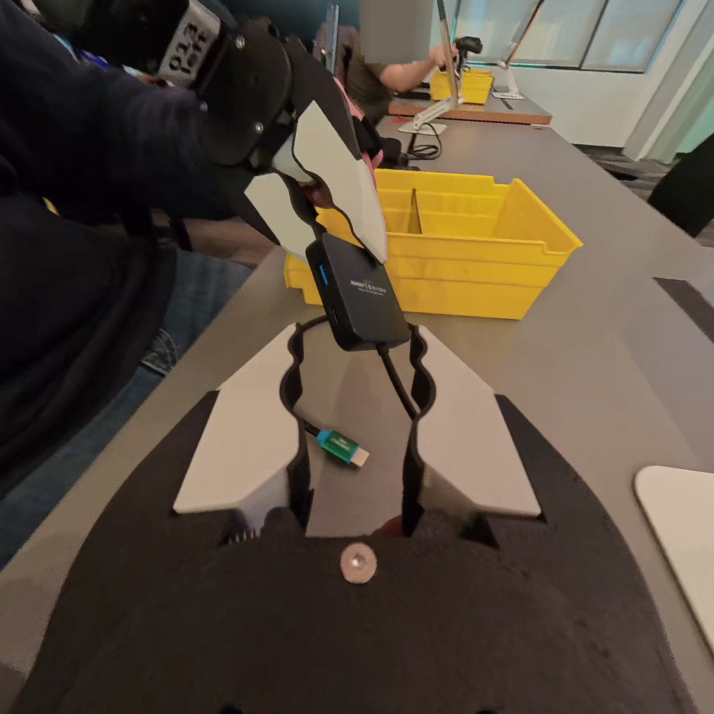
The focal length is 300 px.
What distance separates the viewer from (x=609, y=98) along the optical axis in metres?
3.673

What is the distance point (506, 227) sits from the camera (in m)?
0.428

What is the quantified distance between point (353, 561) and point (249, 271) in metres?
0.448

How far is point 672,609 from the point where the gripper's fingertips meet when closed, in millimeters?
253

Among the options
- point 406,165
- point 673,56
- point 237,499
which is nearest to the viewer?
point 237,499

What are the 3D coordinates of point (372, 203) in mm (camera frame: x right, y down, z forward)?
(9, -87, 170)

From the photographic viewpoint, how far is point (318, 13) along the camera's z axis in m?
2.623

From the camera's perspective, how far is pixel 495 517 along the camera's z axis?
0.061 meters

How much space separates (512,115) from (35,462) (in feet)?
6.300

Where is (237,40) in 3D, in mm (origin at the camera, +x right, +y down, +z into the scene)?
(-66, -175, 166)

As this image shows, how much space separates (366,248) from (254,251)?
191.7cm

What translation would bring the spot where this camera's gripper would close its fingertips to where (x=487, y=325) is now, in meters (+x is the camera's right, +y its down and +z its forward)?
(0.155, -0.023, 0.206)

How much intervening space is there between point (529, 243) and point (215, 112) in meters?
0.273

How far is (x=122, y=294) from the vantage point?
31.2 centimetres

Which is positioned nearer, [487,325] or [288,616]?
[288,616]

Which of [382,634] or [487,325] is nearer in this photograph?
[382,634]

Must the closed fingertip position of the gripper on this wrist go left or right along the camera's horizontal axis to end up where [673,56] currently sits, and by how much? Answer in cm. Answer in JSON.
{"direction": "right", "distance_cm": 354.6}

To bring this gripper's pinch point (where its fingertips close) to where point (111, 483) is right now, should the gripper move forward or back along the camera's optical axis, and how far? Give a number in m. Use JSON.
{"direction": "forward", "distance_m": 0.063}

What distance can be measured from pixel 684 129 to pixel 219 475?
575.4 cm

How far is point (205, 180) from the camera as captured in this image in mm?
311

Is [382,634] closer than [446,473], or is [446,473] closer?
[382,634]

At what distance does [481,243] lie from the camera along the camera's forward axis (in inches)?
11.37

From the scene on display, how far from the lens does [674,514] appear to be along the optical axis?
8.43 inches

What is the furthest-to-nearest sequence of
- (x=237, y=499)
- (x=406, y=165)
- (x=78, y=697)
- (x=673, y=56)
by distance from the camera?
(x=673, y=56), (x=406, y=165), (x=237, y=499), (x=78, y=697)

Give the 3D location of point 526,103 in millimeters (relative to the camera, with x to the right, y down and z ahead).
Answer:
(910, -1365, 1613)

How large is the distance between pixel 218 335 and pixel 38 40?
0.960ft

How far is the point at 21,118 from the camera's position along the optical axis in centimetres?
26.9
